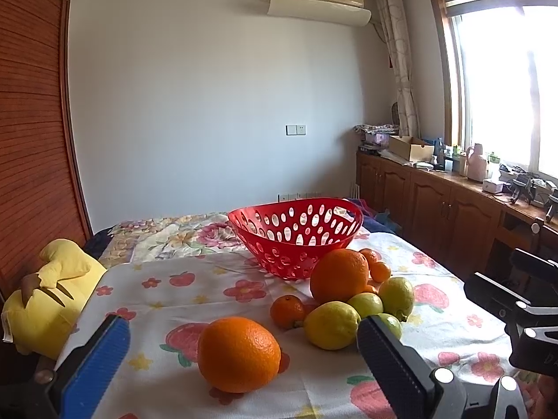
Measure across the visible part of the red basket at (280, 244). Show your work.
True size ≈ 18.7 cm
Edges: (247, 247), (357, 231)
Apparent size = √((357 − 247)² + (247 − 231)²) = 111 px
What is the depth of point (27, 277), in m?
0.489
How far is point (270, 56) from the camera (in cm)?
180.8
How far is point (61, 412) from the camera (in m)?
0.052
